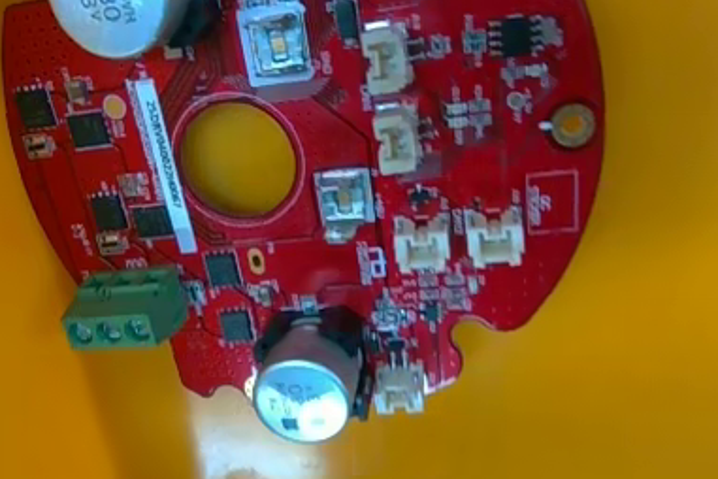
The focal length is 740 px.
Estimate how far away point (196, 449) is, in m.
0.15
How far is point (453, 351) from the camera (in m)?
0.13
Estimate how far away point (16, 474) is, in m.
0.12
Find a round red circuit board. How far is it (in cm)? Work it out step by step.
Location: (304, 110)
Endpoints: (19, 171), (595, 45)
Size in pixels = sqrt((595 - 19)**2 + (171 - 45)**2) = 590 px
Physical size ~ 9.1 cm
Depth = focal length * physical size / size in pixels = 740 * 9.1 / 590 = 11.4 cm
